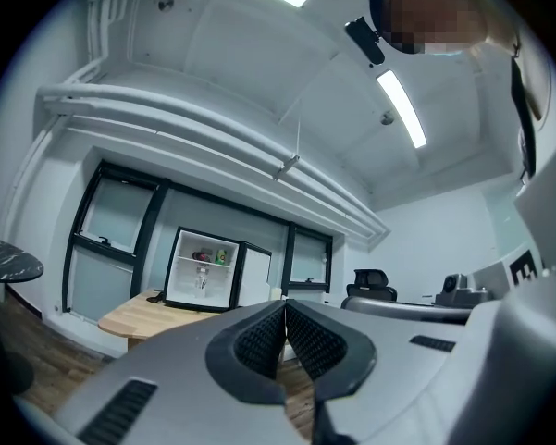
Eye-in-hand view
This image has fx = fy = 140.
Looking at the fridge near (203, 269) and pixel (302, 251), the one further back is pixel (302, 251).
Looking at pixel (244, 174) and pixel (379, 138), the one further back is pixel (379, 138).
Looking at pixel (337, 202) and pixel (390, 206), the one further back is pixel (390, 206).
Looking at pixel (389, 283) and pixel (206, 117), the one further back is pixel (389, 283).
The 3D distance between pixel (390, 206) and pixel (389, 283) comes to 1.54 m.
